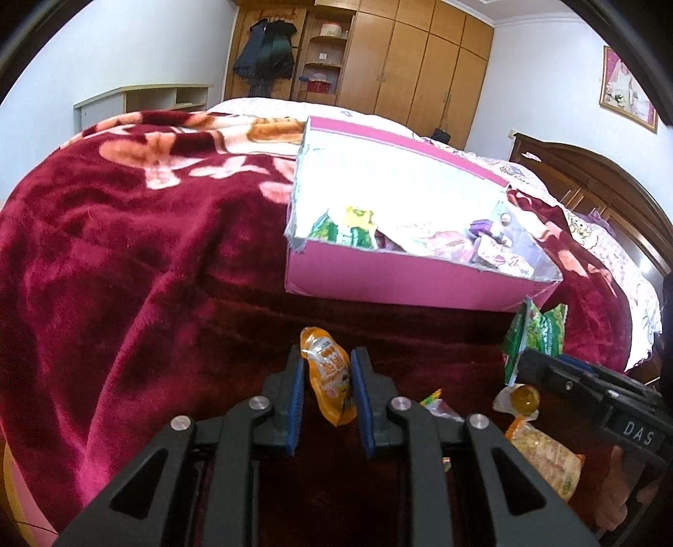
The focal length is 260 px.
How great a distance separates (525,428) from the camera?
114 millimetres

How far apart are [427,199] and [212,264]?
26.4 cm

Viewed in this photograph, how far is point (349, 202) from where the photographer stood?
0.289 meters

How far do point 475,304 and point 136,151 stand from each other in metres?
0.406

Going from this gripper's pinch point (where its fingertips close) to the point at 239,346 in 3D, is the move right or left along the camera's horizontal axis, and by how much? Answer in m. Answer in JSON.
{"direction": "left", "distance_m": 0.051}

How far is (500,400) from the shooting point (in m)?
0.150

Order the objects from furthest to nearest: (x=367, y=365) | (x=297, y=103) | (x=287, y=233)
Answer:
(x=297, y=103) → (x=287, y=233) → (x=367, y=365)

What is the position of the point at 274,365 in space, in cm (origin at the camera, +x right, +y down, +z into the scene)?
(-3.0, 4.6, 14.6)

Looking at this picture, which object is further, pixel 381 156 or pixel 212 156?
pixel 212 156

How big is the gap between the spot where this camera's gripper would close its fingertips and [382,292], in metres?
0.066

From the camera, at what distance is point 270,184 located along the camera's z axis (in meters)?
0.259

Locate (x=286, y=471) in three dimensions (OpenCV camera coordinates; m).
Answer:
(-0.019, 0.091, 0.104)

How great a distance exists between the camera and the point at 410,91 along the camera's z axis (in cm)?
207.8

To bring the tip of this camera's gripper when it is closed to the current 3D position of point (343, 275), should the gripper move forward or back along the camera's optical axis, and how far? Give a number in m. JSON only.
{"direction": "forward", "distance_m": 0.030}

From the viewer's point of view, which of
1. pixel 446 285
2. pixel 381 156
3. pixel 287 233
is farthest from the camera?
pixel 381 156

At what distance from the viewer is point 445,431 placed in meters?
0.064

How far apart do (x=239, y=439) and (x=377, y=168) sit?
11.26 inches

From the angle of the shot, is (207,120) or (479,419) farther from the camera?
(207,120)

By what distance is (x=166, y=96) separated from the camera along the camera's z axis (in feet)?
3.372

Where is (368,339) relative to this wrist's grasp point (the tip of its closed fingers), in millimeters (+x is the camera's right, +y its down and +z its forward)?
(29, 0, 40)

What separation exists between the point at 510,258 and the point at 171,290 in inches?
11.40

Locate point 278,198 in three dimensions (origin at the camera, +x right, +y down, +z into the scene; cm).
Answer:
(-4.7, -9.1, 24.8)

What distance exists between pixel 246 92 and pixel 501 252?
11.567 ft

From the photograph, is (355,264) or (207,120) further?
(207,120)

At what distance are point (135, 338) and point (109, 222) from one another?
0.105m

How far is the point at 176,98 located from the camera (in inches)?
47.96

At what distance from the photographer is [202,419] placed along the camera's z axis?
0.362 feet
